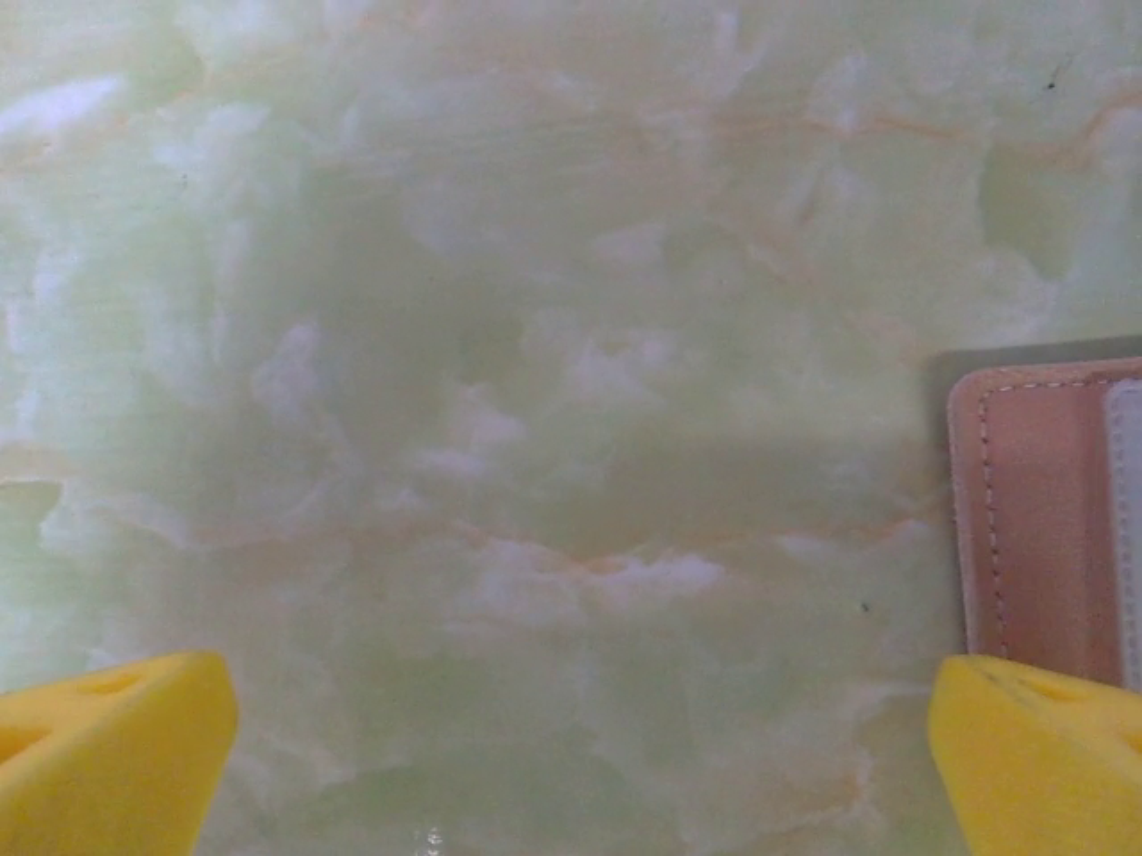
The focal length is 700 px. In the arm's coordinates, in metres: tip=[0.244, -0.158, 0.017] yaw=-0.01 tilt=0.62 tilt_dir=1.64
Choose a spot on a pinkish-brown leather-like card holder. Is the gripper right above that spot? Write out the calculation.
Pinkish-brown leather-like card holder: pixel (1044, 436)
Where the gripper would land: (581, 638)
Error right in the image: about 0.064 m
Error up in the image: about 0.030 m
Image right, in the arm's axes = (cos(yaw), sin(yaw)) = (cos(-0.01), sin(-0.01)) = (1.000, -0.010)
Image up, in the arm's axes = (-sin(yaw), cos(yaw)) = (0.010, 1.000)
Move = error right * image right + error up * image up = 0.064 * (1.000, -0.010) + 0.030 * (0.010, 1.000) = (0.064, 0.029) m
Goal = tip + move = (0.244, -0.158) + (0.064, 0.029) = (0.308, -0.129) m
Length of the move = sqrt(0.064^2 + 0.029^2) = 0.070 m
Lined up (within 0.02 m)? 0.070 >= 0.02, so no
